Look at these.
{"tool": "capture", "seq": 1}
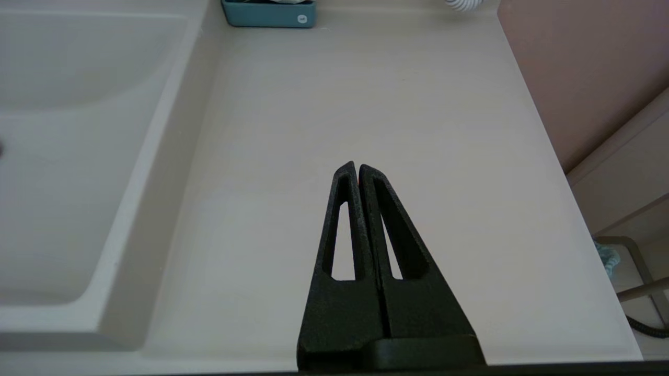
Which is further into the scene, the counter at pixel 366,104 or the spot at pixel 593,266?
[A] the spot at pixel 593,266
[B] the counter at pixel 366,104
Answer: [B]
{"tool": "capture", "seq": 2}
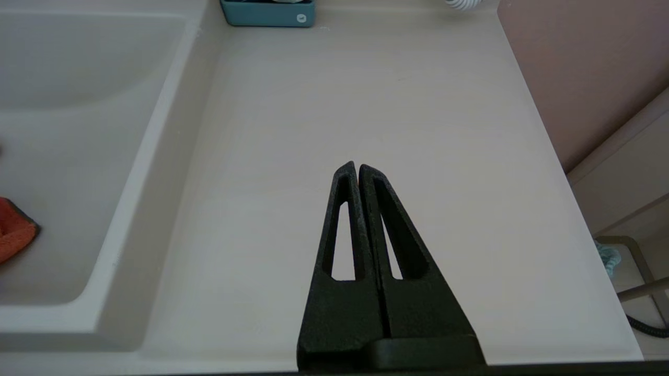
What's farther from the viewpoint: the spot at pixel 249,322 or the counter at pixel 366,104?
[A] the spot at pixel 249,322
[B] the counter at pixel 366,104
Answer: [B]
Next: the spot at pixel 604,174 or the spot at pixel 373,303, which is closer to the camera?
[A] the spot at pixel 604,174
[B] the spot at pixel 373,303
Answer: [B]
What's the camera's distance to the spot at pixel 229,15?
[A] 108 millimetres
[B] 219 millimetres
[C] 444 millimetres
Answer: [C]
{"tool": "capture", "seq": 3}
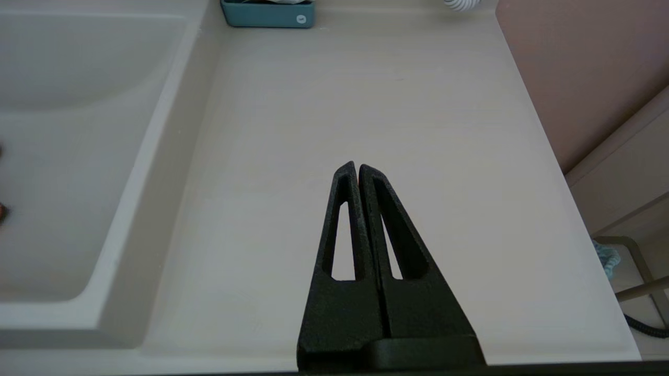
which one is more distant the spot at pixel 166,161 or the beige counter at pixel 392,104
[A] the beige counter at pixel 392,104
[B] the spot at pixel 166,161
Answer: [A]
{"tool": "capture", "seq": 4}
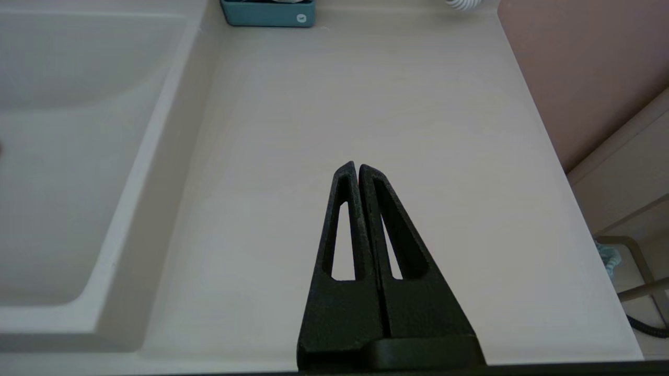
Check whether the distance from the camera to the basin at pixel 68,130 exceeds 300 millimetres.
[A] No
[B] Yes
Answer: [B]
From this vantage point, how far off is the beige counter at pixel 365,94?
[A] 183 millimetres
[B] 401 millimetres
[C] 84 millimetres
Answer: [B]
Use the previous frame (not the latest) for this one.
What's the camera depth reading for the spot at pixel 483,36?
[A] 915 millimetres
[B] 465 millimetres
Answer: [B]
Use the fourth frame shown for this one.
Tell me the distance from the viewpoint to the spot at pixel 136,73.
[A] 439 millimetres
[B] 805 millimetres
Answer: [A]
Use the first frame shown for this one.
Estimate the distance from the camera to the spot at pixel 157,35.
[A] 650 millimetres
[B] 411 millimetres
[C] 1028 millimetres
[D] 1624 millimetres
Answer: [B]
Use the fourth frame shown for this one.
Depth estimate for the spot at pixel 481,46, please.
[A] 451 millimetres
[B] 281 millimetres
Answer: [A]
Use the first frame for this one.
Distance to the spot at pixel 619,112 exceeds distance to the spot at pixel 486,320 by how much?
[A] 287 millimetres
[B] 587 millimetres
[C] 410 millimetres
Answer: [C]
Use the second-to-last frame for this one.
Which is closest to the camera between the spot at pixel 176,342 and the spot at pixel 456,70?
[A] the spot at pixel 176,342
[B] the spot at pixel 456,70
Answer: [A]
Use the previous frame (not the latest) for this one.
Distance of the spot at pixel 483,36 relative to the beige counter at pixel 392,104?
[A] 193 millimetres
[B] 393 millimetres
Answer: [A]
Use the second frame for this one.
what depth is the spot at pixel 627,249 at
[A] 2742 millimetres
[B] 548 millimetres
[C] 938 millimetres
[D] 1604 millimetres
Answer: [C]
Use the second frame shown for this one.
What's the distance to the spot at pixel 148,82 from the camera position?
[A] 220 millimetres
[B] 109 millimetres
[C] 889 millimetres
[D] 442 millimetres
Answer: [D]
